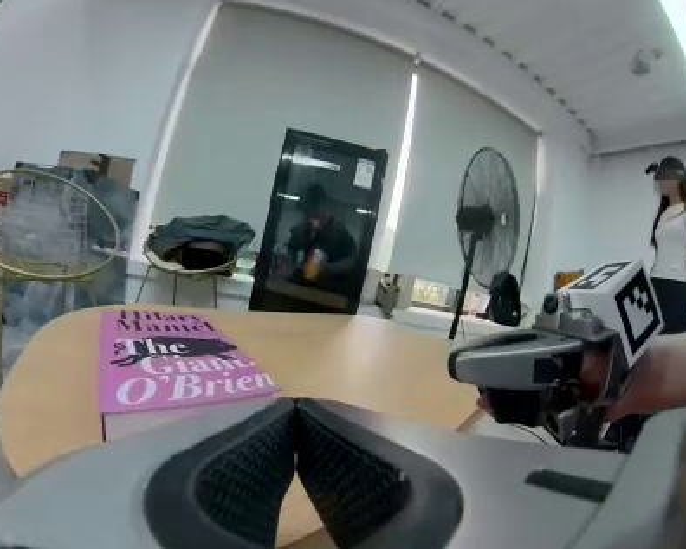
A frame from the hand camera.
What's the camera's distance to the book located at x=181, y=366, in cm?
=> 22.5 centimeters
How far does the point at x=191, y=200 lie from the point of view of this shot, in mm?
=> 1535 millimeters
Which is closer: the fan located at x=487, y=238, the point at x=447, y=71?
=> the fan located at x=487, y=238
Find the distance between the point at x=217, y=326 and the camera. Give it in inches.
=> 18.1 inches
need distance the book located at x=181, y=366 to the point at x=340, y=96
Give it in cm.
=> 219.5 centimeters
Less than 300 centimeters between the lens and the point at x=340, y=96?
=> yes
